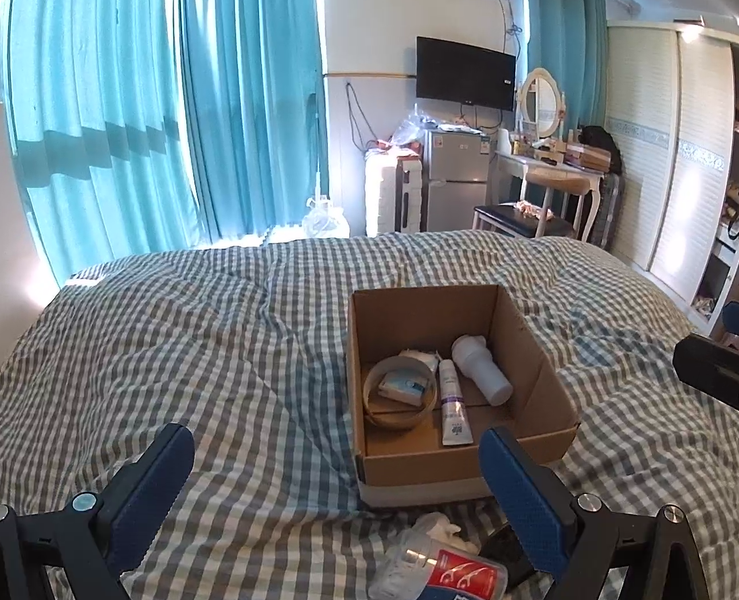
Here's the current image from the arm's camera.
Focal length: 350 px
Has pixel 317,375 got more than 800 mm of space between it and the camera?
No

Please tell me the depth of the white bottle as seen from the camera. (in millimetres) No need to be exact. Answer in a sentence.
The estimated depth of the white bottle from the camera is 394 mm.

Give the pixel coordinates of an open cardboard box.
538,360

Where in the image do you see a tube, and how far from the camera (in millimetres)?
451,403, 376 mm

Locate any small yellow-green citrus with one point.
The camera can't see the small yellow-green citrus from here.

